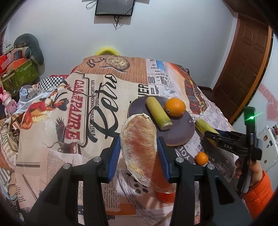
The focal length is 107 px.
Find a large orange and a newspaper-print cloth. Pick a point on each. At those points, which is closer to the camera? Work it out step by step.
Large orange: at (175, 106), depth ≈ 29.1 cm
Newspaper-print cloth: at (69, 121), depth ≈ 21.3 cm
Comparison: 21.3 < 29.1
Closer to the camera: newspaper-print cloth
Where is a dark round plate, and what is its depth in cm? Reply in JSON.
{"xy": [182, 134], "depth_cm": 26.4}
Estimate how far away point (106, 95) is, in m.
0.315
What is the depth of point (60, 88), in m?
0.263
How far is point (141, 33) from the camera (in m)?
1.014
